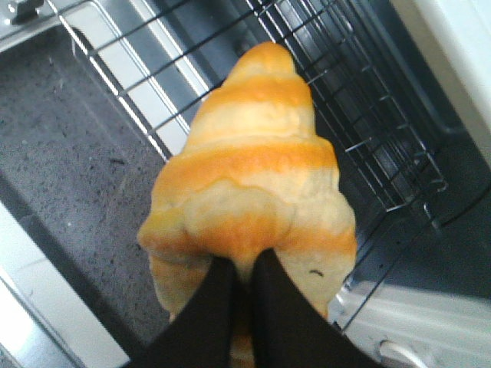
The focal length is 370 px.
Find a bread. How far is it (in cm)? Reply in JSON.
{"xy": [249, 187], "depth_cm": 11.0}
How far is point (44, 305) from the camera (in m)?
0.191
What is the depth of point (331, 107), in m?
0.321
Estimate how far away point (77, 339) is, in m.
0.194
